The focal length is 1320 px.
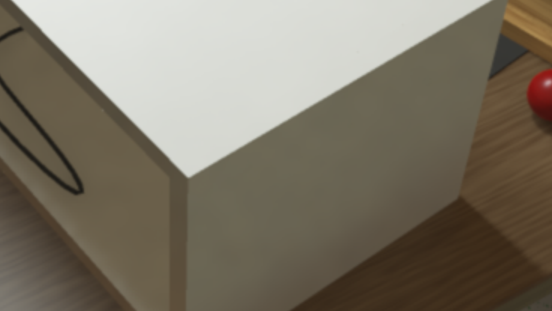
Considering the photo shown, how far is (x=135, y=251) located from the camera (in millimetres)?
911

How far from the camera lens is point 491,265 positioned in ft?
3.094

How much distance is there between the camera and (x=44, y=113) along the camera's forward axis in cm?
99.0

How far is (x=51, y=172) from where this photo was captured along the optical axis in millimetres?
948
